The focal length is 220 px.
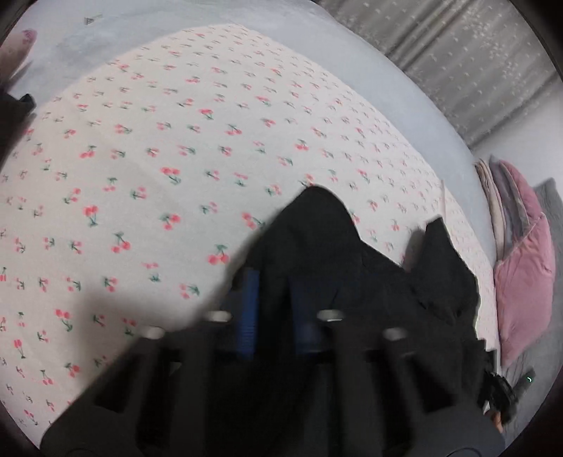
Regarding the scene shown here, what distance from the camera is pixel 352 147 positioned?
26.4 cm

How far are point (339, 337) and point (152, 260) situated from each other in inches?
5.05

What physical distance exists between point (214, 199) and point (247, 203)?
27 mm

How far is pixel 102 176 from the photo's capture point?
134 millimetres

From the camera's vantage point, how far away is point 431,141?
1.517 feet

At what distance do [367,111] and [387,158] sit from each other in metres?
0.114

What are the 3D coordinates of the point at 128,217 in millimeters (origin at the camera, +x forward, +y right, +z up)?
(135, -107, 4)

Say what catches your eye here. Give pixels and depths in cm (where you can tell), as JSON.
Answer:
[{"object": "grey starred curtain", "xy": [457, 52]}, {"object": "black garment", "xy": [351, 267]}, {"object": "cherry-print sheet", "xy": [175, 140], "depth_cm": 17.1}]

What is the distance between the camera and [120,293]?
0.116 m

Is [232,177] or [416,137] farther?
[416,137]

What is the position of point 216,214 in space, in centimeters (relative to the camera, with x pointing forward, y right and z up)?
(16.3, -4.4, 0.6)

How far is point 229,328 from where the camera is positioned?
0.072m

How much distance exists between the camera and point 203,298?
138 millimetres

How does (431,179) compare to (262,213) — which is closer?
(262,213)

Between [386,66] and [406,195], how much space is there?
792 millimetres

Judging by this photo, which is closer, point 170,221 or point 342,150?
point 170,221

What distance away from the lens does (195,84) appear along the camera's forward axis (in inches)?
8.03

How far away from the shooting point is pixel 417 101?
1.996 ft
